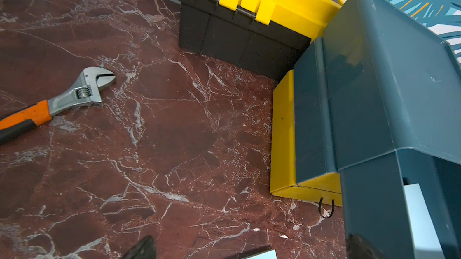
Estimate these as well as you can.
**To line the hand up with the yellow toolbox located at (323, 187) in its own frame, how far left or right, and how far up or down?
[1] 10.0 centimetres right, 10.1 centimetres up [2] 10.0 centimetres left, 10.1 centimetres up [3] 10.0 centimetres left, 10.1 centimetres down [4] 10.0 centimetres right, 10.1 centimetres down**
4

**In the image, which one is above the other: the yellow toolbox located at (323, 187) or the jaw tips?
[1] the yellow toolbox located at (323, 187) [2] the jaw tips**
1

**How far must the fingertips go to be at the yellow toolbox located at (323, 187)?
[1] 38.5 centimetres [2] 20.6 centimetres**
2

